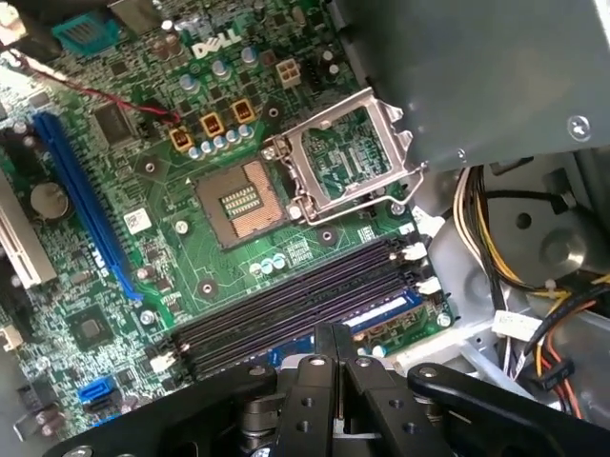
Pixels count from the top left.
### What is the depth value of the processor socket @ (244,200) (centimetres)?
21.1 cm

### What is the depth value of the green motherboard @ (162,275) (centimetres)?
21.5 cm

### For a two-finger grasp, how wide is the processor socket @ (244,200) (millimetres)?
40 mm

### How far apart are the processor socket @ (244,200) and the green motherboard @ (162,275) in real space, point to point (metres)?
0.064 m

